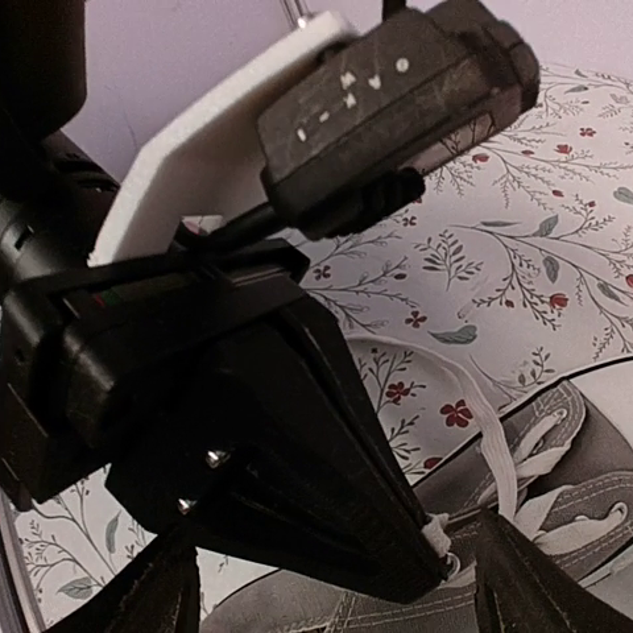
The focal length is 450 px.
* **fingertips to the shoe at (594,462) (cm):** 10.5
